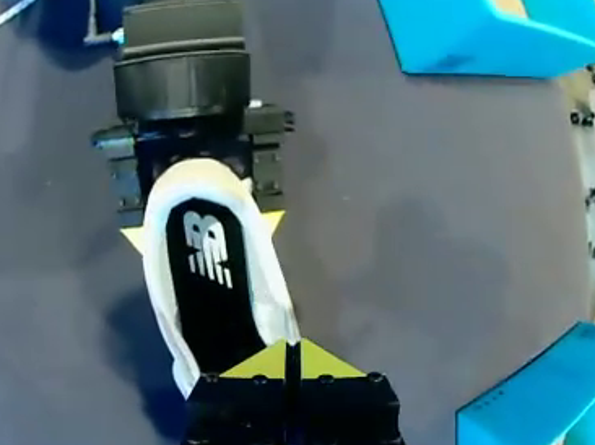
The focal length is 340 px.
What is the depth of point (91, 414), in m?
0.253
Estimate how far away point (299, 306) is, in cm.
30.3
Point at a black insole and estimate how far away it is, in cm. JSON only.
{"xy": [204, 231], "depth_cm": 24.4}
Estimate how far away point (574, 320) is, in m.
0.409
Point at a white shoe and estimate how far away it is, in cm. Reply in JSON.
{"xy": [218, 296], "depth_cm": 24.7}
